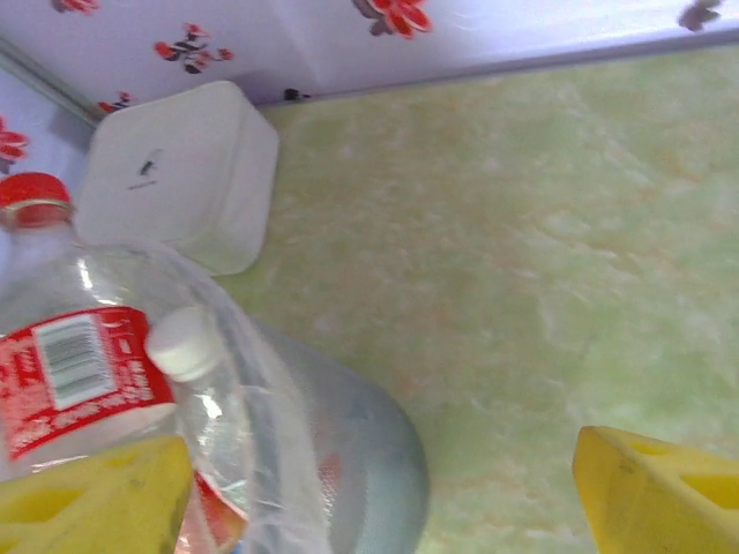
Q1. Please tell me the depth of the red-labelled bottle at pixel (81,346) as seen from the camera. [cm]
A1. 17cm

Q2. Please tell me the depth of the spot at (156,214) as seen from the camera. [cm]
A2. 52cm

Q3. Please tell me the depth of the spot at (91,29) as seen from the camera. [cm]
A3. 61cm

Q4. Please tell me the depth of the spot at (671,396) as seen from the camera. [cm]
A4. 35cm

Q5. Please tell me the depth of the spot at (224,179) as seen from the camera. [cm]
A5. 50cm

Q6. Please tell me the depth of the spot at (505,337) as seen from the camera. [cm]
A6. 41cm

